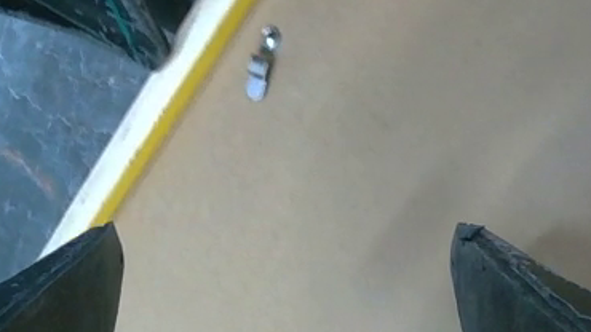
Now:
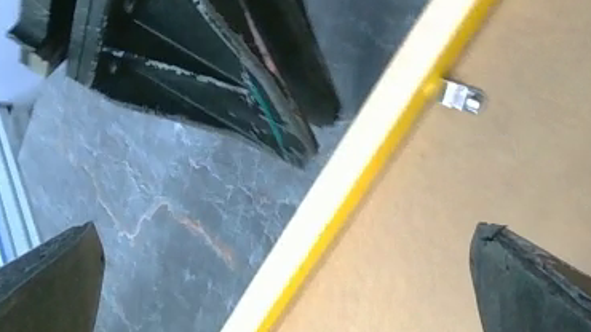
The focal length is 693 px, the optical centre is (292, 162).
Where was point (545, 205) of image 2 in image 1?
[327, 134]
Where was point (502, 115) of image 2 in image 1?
[295, 52]
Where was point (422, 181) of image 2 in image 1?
[225, 112]
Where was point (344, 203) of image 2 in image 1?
[153, 133]
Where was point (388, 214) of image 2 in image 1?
[195, 144]
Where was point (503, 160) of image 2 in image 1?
[295, 93]
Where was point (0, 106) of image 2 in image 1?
out of view
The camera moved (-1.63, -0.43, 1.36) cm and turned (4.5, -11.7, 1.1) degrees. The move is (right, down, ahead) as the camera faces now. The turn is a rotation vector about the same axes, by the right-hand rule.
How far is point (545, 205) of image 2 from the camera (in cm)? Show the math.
Match in image 1: (327, 134)
Lens distortion: small
Without the rotation = (327, 134) rotated by (-4.5, 11.7, -1.1) degrees = (472, 187)
Shift in x = 472 - 545 = -73 px
Pixels from centre = 472 - 292 = 180 px
Depth = (focal length * move right - pixels from centre * move ahead) / shift = (693 * (-1.63) - 180 * 1.36) / (-73) = (-1129.59 - 244.8) / (-73) = -1374.39 / (-73) = 18.8 cm
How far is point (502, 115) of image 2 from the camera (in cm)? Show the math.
Match in image 1: (295, 52)
Lens distortion: small
Without the rotation = (295, 52) rotated by (-4.5, 11.7, -1.1) degrees = (436, 104)
Shift in x = 436 - 502 = -66 px
Pixels from centre = 436 - 292 = 144 px
Depth = (focal length * move right - pixels from centre * move ahead) / shift = (693 * (-1.63) - 144 * 1.36) / (-66) = (-1129.59 - 195.84) / (-66) = -1325.43 / (-66) = 20.1 cm
